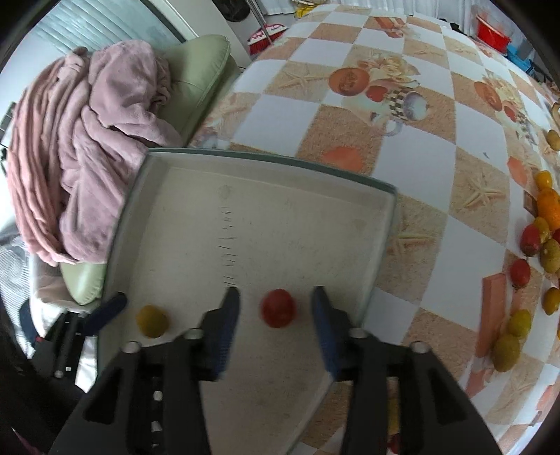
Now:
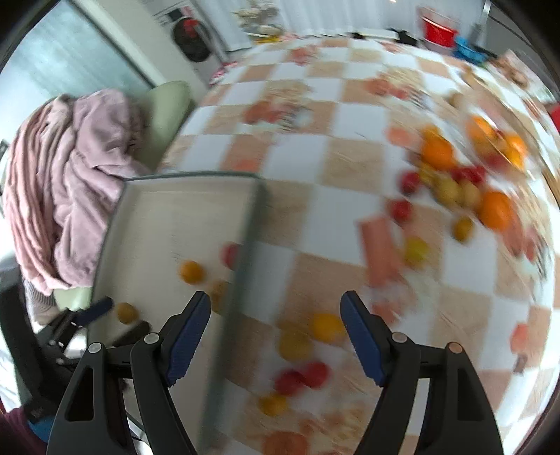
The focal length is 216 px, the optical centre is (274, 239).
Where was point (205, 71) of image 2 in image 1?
[242, 32]
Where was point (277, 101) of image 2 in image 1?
[376, 73]
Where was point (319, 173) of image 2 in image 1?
[449, 197]
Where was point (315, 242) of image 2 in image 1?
[439, 298]
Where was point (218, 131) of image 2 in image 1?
[292, 94]
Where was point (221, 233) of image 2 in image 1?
[312, 262]
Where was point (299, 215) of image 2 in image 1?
[426, 255]
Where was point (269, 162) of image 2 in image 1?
[382, 159]
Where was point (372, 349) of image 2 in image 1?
on the gripper
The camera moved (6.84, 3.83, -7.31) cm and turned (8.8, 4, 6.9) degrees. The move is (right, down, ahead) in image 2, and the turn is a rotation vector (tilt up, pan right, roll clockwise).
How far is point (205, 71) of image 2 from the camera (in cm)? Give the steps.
Same point in image 1: (242, 32)
Lens distortion: too large to triangulate
Estimated depth ~ 132.5 cm
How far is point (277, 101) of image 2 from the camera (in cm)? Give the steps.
Same point in image 1: (376, 73)
Lens distortion: too large to triangulate
Estimated depth ~ 25.6 cm
